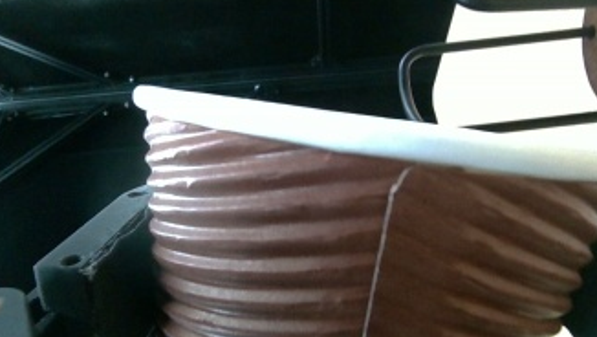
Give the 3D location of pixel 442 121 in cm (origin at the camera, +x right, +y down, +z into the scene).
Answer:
(21.3, -6.9, 57.9)

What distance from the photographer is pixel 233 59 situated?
4.643 feet

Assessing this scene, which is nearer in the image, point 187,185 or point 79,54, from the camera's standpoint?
point 187,185

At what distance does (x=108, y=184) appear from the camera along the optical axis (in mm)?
1411

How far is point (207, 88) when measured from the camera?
4.552ft

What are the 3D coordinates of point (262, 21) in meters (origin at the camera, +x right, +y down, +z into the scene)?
(-0.117, -0.493, 1.348)

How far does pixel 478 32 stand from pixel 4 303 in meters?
0.47

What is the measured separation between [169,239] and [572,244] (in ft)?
0.22

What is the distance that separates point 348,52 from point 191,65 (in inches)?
21.87

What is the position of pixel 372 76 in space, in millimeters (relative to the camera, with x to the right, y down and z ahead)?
(256, -317, 1364)

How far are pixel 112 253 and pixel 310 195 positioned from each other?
0.04 metres

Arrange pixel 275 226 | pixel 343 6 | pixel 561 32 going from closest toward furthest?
pixel 275 226 < pixel 561 32 < pixel 343 6

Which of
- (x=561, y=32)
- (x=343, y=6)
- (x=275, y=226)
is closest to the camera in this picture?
(x=275, y=226)

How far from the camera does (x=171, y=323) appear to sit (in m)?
0.07

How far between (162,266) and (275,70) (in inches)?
54.37

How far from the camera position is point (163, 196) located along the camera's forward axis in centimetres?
6.8

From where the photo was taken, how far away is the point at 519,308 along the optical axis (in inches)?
2.43

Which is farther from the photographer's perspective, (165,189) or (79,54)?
(79,54)

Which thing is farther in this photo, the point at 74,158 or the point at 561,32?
the point at 74,158

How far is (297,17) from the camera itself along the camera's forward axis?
133.8cm

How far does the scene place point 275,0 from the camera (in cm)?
131.6

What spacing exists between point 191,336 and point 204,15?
55.55 inches

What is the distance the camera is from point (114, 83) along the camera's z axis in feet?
4.72
